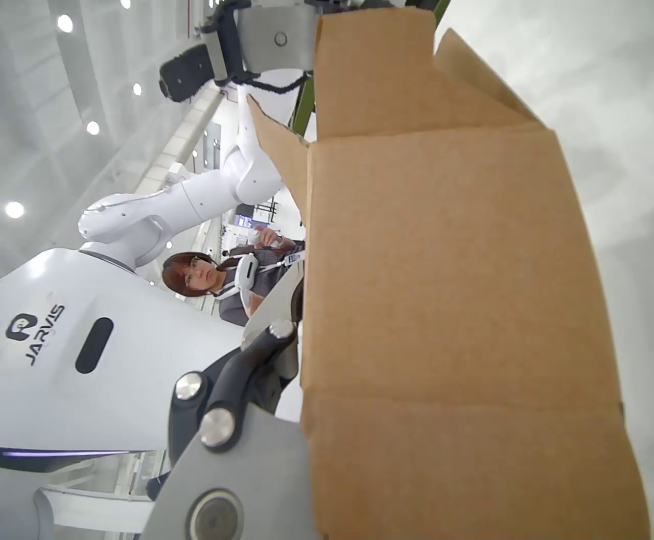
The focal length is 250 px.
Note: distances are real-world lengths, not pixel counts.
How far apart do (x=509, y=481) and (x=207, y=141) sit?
7164 millimetres

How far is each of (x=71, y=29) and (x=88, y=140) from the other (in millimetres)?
1569

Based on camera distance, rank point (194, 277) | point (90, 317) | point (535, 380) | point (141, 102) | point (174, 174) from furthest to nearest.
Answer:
point (174, 174) → point (141, 102) → point (194, 277) → point (90, 317) → point (535, 380)

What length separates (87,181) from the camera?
4.00 m

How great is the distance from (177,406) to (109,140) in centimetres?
596.2

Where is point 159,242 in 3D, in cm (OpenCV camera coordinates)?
(-33.0, -3.4, 50.1)

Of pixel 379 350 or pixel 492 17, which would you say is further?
pixel 492 17

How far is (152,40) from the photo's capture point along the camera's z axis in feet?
13.99

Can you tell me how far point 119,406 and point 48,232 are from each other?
4.94 meters

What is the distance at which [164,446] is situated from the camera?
13.65 inches

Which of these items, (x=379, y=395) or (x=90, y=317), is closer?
(x=379, y=395)

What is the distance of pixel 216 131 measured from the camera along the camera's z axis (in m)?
6.01

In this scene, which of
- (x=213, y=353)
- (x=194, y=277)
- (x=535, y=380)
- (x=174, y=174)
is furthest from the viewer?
(x=174, y=174)

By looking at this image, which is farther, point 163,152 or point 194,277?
point 163,152

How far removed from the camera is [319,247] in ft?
0.22

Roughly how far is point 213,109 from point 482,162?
24.665ft

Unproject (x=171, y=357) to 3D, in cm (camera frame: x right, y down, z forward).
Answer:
(-21.4, 14.3, 34.8)

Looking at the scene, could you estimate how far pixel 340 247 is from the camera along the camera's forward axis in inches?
2.62

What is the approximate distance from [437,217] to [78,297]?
1.357 ft

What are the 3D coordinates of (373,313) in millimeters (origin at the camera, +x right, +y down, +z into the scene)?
(14, 14, 60)

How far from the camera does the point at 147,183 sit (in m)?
5.07

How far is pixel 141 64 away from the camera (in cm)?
426.6

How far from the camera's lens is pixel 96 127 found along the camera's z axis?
3858mm
